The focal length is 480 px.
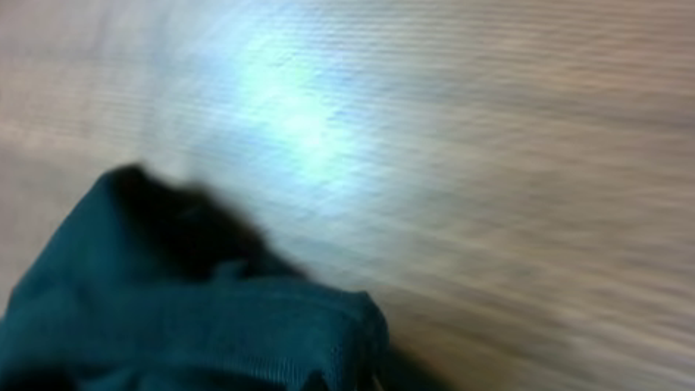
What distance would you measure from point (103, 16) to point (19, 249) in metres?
0.124

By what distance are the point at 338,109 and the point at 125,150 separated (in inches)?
4.09

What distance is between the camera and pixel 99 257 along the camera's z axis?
0.154 meters

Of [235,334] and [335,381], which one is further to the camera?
[235,334]

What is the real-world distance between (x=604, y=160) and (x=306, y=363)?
0.306ft

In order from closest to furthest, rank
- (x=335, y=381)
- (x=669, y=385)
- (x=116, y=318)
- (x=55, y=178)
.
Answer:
1. (x=335, y=381)
2. (x=669, y=385)
3. (x=116, y=318)
4. (x=55, y=178)

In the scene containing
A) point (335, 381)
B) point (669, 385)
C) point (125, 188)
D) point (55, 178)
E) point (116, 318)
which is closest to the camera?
point (335, 381)

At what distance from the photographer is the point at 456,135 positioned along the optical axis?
0.476 feet

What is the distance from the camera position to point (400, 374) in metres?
0.146

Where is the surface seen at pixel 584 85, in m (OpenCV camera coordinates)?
(0.064, -0.029, 0.131)

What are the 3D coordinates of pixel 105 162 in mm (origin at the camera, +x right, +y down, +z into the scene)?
(-109, -15, 212)

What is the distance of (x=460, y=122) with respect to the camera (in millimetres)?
145

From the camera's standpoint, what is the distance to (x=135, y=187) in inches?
6.92

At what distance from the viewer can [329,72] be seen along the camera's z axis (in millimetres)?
165

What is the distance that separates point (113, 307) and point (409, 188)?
9.9 cm

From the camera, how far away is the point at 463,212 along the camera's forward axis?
143 mm

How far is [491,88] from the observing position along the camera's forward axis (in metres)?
0.142

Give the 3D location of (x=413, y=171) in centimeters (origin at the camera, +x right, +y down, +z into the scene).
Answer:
(2.1, -0.7, 15.0)

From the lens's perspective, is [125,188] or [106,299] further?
[125,188]

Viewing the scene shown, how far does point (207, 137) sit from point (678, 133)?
15.3 centimetres

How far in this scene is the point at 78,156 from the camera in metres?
0.220

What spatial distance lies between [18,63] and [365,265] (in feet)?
0.715

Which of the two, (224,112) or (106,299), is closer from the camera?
(106,299)
